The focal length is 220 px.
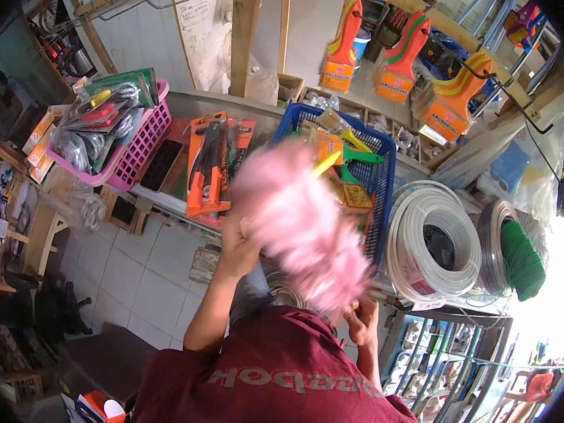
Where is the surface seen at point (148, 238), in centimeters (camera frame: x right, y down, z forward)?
(-102.0, 20.8, 141.2)

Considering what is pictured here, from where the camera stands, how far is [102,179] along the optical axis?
33.3 cm

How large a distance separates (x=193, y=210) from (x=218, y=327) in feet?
0.770

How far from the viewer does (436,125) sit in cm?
32.6

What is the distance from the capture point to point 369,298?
1.070 ft

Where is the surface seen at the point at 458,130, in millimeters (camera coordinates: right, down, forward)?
(356, -162, 300)

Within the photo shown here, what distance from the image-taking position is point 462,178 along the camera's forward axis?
429 millimetres

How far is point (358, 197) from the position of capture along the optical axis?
435 millimetres

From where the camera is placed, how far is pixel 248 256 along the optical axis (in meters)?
0.243

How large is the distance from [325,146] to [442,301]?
1.696 feet

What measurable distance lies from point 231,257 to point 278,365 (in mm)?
163

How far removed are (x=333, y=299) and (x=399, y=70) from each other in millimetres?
380

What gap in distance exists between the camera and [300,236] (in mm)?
209

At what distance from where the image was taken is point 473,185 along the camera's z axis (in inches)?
19.43

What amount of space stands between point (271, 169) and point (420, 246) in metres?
0.321

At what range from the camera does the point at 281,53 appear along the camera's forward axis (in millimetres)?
1518

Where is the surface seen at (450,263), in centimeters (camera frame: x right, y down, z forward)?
(38.3, 11.6, 37.0)

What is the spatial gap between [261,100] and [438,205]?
26.22 inches
